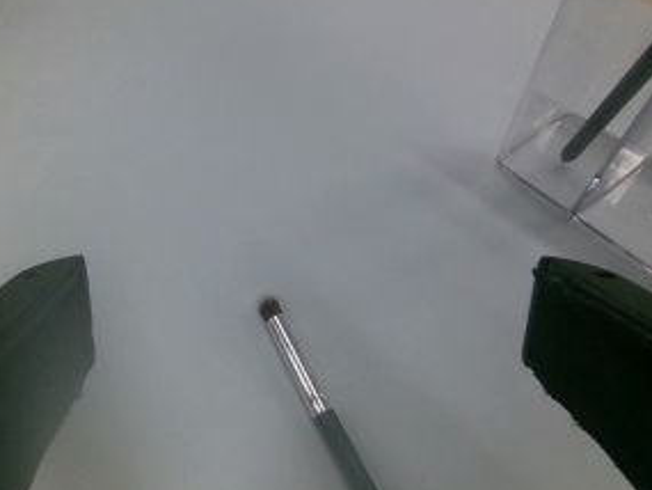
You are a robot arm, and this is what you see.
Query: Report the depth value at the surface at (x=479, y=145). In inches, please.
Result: 10.0 in
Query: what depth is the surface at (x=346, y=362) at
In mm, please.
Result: 187 mm
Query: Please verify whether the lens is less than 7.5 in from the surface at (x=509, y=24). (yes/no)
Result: no
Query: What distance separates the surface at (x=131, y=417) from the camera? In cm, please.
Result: 17.2 cm
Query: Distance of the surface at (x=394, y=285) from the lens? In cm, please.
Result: 20.7 cm
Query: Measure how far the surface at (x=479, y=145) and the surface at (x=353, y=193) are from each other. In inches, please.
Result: 2.7 in
